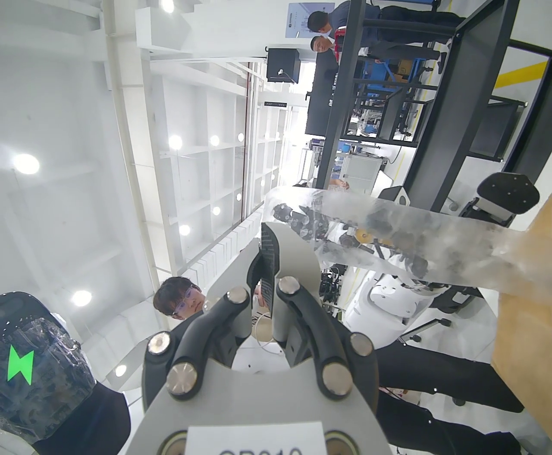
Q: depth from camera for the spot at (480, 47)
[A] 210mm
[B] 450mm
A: [B] 450mm
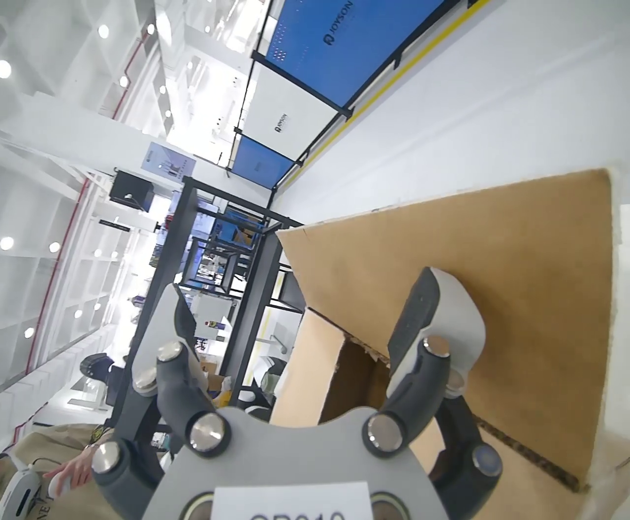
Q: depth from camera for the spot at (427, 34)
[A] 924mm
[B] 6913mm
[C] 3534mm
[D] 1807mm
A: [D] 1807mm
